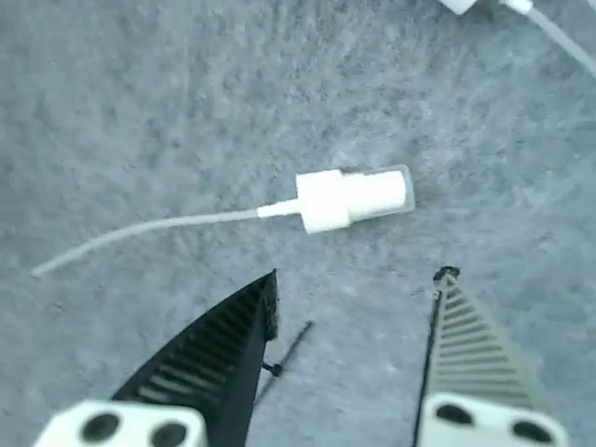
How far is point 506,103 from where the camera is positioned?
0.495 ft

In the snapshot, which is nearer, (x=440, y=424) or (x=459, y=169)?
(x=440, y=424)

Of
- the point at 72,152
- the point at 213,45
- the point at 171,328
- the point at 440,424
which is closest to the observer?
the point at 440,424

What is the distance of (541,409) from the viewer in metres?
0.075

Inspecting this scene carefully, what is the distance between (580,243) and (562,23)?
8.4cm

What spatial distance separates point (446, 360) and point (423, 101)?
3.86 inches

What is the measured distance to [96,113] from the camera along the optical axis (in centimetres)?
16.5

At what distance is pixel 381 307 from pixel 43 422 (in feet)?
0.682

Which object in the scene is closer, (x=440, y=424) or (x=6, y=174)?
(x=440, y=424)

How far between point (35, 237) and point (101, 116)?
6.9cm

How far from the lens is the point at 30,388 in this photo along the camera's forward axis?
233 millimetres

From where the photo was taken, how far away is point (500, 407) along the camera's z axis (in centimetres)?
7.4

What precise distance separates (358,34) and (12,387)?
0.836ft

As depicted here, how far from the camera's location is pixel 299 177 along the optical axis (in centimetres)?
16.4

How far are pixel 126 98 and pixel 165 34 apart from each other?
2.9cm

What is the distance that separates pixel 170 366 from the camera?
9.1cm

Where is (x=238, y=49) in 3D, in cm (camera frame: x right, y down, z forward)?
(-2.1, -6.2, 15.1)

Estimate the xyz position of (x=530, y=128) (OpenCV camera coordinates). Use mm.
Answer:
(84, -34, 153)

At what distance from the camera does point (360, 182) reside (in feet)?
0.508

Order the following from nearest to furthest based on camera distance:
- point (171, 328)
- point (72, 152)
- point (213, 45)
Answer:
point (213, 45)
point (72, 152)
point (171, 328)

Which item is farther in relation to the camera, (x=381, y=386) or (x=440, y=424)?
(x=381, y=386)

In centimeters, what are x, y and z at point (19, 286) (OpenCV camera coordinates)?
(-13.5, 3.1, 20.4)

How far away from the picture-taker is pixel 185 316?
0.202 metres
